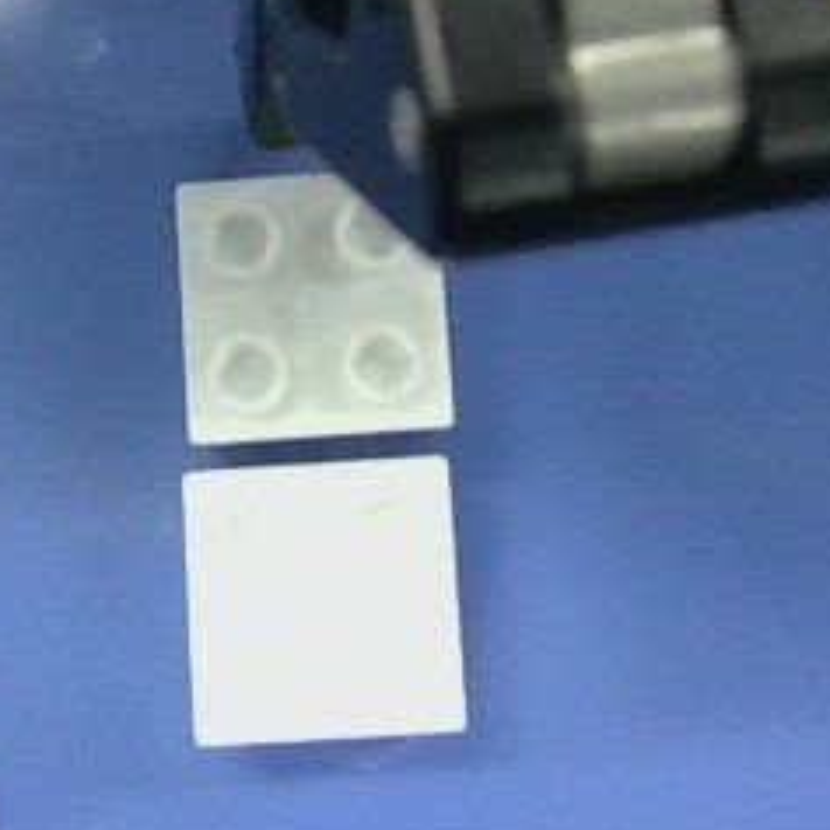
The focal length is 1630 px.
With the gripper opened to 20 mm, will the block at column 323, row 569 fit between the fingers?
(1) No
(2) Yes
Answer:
(1) No
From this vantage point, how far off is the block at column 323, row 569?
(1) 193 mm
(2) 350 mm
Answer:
(1) 193 mm
